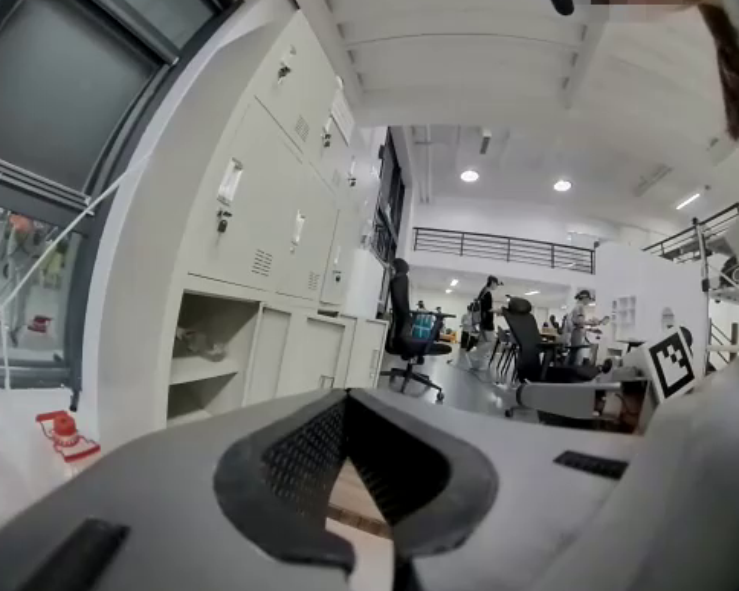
Query: Find the distance between the spot at pixel (521, 287) and the camera.
[A] 6.167 m
[B] 25.764 m
[C] 12.605 m
[D] 52.659 m
Result: [A] 6.167 m
Query: Find the distance between the spot at pixel (402, 377) and the camera.
[A] 0.538 m
[B] 2.353 m
[C] 1.125 m
Result: [B] 2.353 m
Query: Find the distance between the spot at pixel (202, 133) and the camera.
[A] 0.381 m
[B] 0.179 m
Result: [A] 0.381 m
